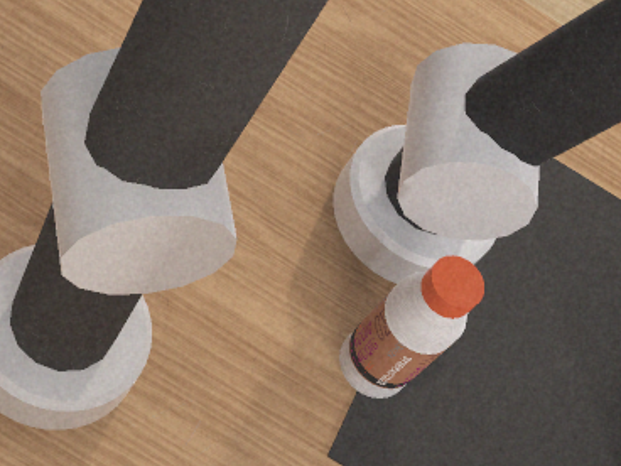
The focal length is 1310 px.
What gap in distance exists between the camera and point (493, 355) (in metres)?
0.791

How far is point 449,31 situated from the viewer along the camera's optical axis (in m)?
0.910

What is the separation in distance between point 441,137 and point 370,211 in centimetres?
8.1

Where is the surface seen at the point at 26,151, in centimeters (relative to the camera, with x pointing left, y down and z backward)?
(16.2, -4.7, -74.4)

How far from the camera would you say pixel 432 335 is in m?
0.681

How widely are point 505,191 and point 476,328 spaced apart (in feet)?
0.397

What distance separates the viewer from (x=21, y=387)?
2.100ft

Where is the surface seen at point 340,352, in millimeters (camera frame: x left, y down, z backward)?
(-17, 69, -753)

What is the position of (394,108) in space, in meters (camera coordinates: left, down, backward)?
(-0.055, -0.081, -0.858)

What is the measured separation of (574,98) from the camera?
2.158 ft

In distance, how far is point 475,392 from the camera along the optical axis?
774 millimetres

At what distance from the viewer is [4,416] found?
667mm

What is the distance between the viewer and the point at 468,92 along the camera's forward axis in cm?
71.2

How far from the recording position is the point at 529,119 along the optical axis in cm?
67.8
